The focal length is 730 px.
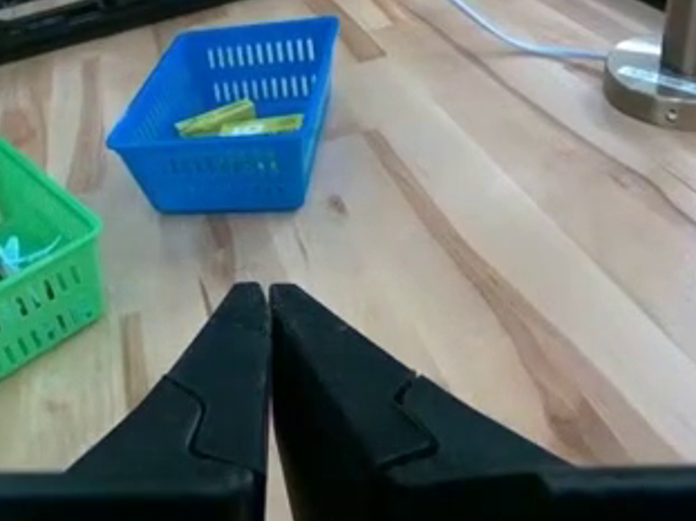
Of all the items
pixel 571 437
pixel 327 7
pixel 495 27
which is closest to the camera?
pixel 571 437

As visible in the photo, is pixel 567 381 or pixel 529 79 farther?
pixel 529 79

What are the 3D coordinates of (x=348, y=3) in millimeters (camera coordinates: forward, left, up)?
(639, 1, 228)

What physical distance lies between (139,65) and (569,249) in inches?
15.82

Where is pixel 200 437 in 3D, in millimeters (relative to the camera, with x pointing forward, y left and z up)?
(62, 13, -15)

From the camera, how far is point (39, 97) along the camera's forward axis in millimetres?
579

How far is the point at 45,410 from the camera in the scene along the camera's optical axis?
311mm

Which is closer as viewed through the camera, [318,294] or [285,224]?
[318,294]

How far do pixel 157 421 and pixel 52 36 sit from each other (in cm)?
68.8

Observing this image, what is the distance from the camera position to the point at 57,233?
0.364m

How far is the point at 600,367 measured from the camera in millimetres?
307

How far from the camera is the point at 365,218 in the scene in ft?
1.302

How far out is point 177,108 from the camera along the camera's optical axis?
0.465 metres

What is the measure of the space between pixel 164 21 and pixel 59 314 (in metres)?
0.432

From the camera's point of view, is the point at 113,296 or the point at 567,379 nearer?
the point at 567,379

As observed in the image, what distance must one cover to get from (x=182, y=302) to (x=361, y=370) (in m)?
0.292

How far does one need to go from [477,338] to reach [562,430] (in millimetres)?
53

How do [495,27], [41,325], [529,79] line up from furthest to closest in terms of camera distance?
[495,27] > [529,79] > [41,325]

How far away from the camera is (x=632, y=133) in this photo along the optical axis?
43.0 centimetres

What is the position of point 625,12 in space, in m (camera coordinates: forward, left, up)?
(0.549, -0.194, 0.178)

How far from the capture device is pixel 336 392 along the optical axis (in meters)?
0.074

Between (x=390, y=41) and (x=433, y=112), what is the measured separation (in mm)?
119

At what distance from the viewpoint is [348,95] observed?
506mm
